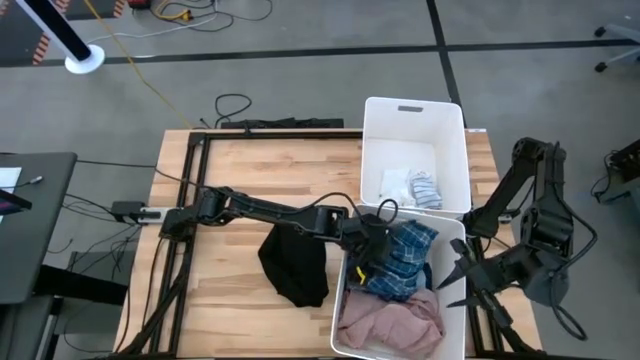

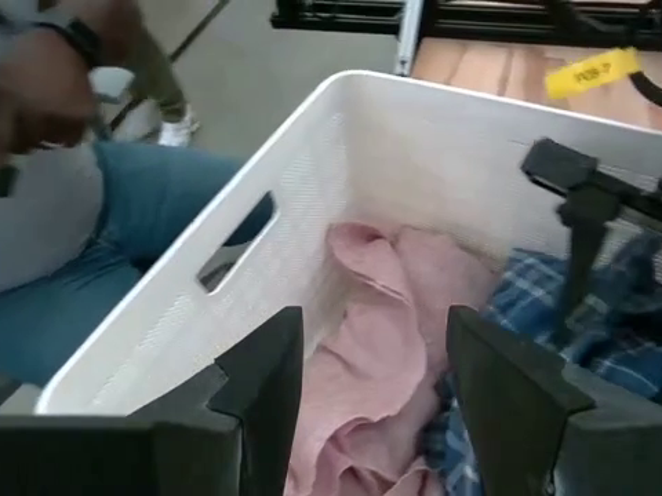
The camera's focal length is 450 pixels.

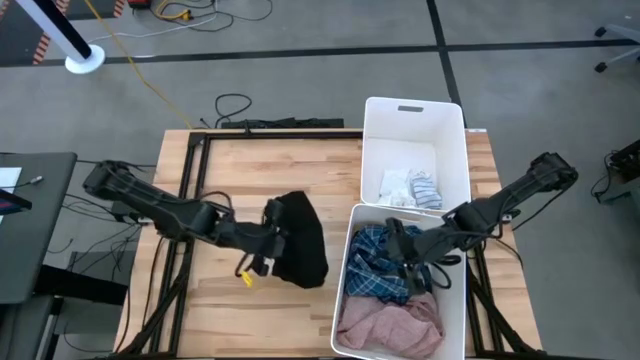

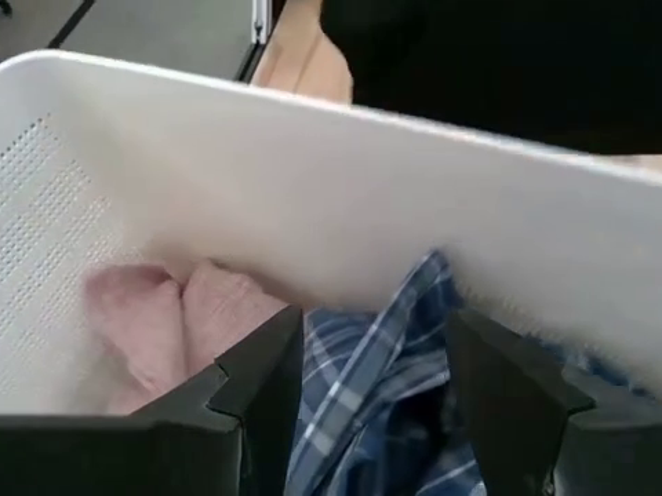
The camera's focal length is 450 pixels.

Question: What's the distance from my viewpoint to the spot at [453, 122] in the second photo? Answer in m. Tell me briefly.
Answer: I'd estimate 0.306 meters.

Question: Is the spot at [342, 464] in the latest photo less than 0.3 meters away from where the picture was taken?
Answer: yes

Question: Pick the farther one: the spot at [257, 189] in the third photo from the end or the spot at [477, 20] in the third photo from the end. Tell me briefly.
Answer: The spot at [477, 20] in the third photo from the end lies farther out.

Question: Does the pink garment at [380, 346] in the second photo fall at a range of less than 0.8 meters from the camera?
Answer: yes

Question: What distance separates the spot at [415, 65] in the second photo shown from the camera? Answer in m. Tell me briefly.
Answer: That's 0.700 meters.

